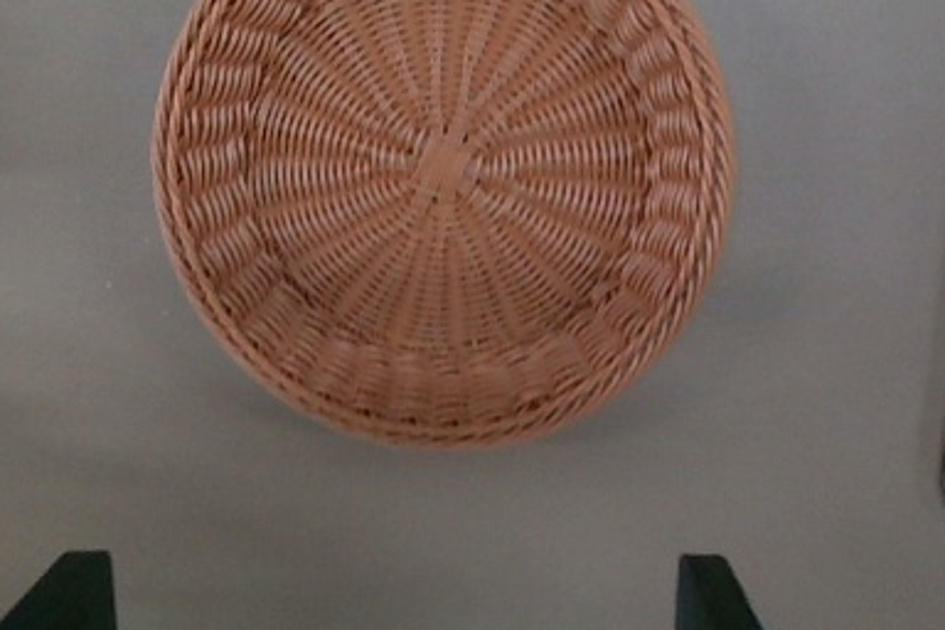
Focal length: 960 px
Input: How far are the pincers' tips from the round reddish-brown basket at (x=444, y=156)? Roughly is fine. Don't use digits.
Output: Thirty-eight centimetres
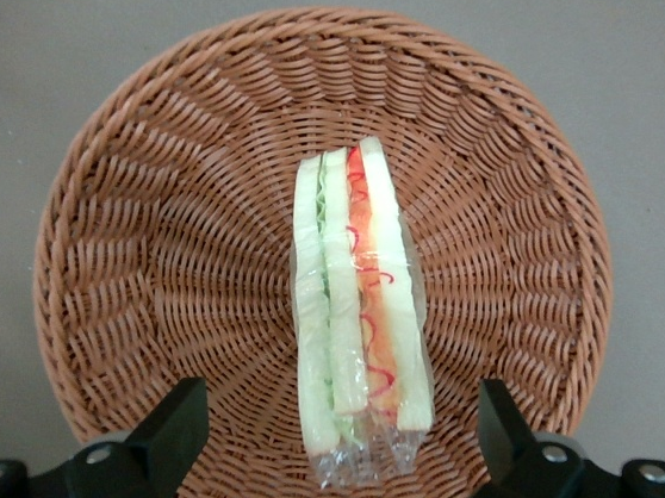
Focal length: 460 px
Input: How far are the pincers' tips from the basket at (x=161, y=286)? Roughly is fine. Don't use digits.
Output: Seventeen centimetres
